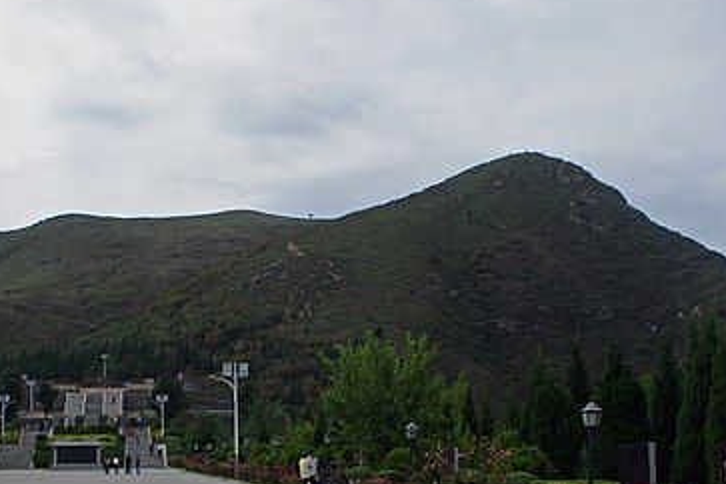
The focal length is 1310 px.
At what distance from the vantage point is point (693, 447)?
23.8 meters

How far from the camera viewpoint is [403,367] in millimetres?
41069

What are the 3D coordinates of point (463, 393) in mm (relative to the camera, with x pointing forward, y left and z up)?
(44468, -3381, -5136)

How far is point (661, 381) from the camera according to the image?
29596 millimetres

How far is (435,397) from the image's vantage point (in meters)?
41.4

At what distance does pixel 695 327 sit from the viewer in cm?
2720

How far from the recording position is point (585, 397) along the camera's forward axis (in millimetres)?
38299

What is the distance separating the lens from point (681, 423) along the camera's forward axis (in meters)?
24.1

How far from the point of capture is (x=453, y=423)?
41.7m

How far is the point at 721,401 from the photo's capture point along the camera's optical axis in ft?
71.5

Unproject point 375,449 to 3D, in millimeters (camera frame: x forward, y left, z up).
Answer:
(41126, -380, -6542)
